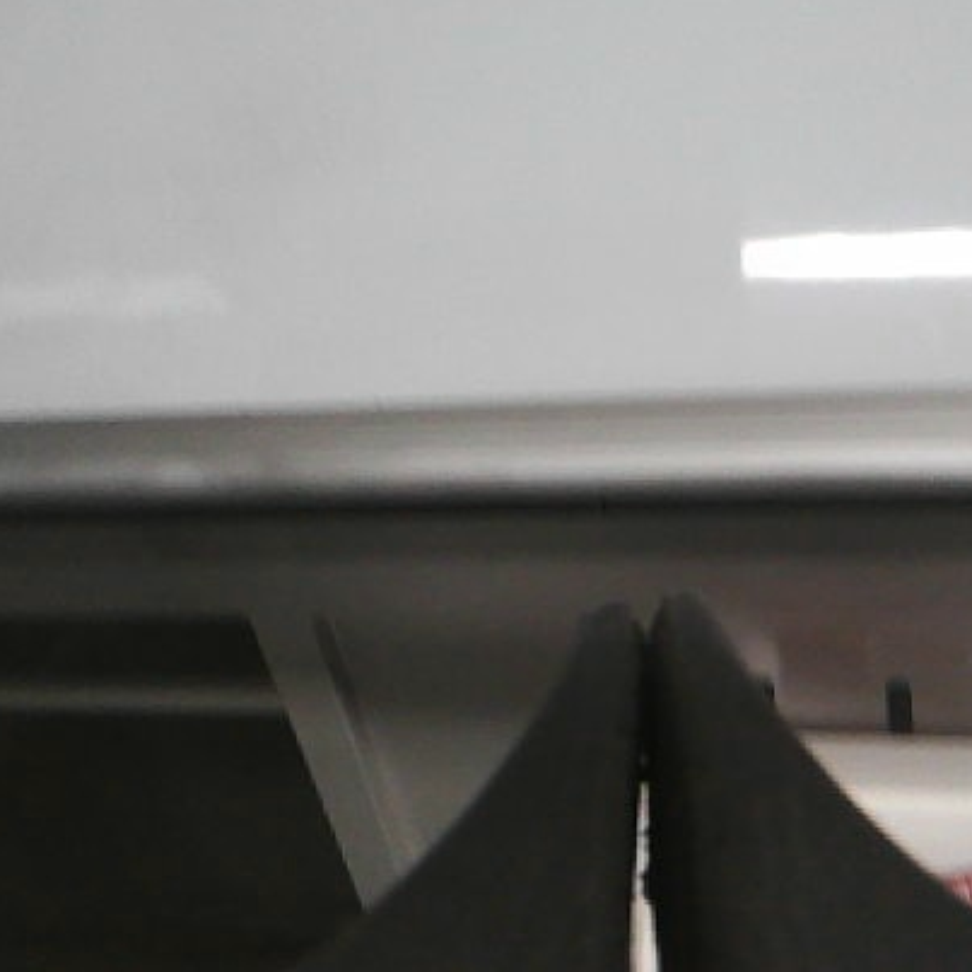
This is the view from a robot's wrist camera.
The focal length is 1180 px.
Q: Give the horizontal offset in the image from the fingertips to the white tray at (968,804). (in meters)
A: Right by 0.096 m.
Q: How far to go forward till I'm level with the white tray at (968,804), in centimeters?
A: 18.6 cm.
